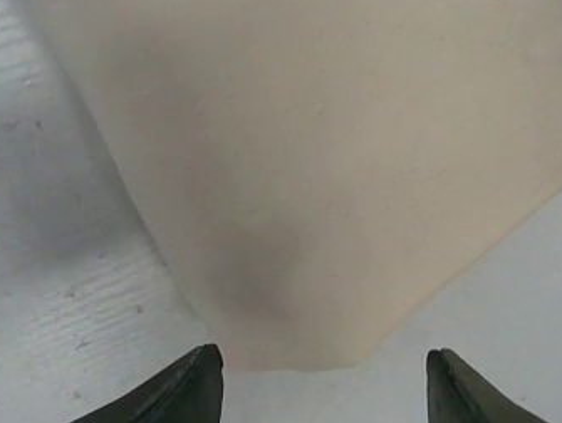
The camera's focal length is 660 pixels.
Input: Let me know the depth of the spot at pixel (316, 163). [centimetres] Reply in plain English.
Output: The image puts the spot at pixel (316, 163) at a depth of 26.9 centimetres.
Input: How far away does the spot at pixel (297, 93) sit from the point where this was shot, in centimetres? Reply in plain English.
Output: Seen from the camera, the spot at pixel (297, 93) lies at a depth of 26.3 centimetres.
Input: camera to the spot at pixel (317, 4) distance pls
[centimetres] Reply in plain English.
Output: The depth of the spot at pixel (317, 4) is 26.2 centimetres.
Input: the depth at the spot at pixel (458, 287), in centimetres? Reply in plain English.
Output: In camera coordinates, the spot at pixel (458, 287) has a depth of 31.3 centimetres.
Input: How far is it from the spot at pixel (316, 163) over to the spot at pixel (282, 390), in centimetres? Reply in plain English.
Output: Measured in 3D, the distance from the spot at pixel (316, 163) to the spot at pixel (282, 390) is 9.8 centimetres.
